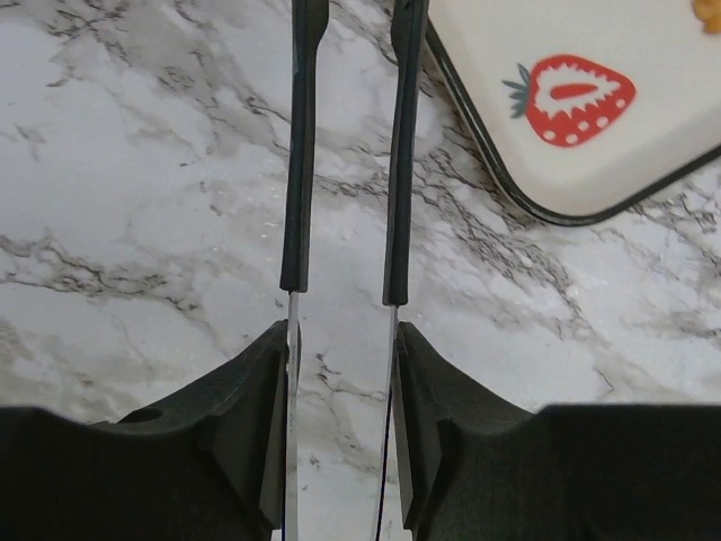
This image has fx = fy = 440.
Operator: Judge whether the spot at pixel x=519, y=233 lies more than 0.4 m away from the camera.
Robot: No.
Operator: Let me know the depth of the spot at pixel x=237, y=204. Tell me briefly.
Robot: About 0.213 m.
Operator: Give me the depth of the spot at pixel x=477, y=26. Tell me briefly.
Robot: Approximately 0.216 m.
Operator: How far is the spot at pixel x=499, y=27 from where the picture was taken? Tell me briefly.
Robot: 0.217 m or so.
Operator: How far back from the lens is the spot at pixel x=6, y=232? Tell me briefly.
Robot: Depth: 0.203 m.
